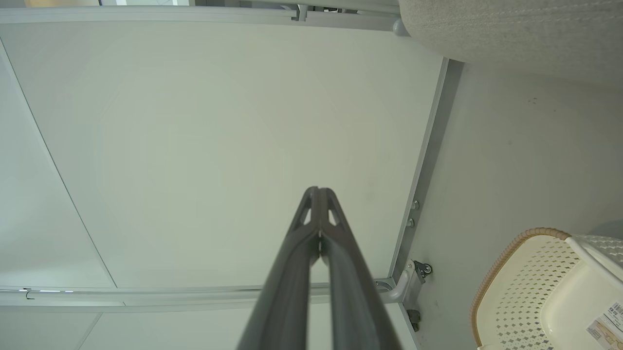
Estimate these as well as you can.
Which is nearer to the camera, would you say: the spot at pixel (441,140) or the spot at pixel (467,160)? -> the spot at pixel (467,160)
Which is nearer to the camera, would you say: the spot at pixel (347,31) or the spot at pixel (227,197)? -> the spot at pixel (347,31)
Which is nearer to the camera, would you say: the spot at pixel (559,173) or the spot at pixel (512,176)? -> the spot at pixel (559,173)
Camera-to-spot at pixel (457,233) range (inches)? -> 27.5 in
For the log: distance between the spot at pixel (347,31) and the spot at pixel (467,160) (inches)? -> 18.3 in
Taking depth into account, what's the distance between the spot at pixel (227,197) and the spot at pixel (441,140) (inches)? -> 27.5 in
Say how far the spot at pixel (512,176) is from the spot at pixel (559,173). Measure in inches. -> 3.9 in
